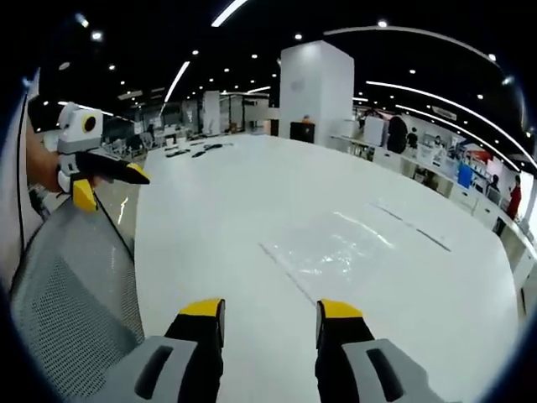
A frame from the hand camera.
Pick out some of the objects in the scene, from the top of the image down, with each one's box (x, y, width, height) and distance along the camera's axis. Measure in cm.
- black monitor: [289, 122, 26, 22], 255.7 cm
- clear plastic bag: [262, 207, 133, 97], 27.8 cm

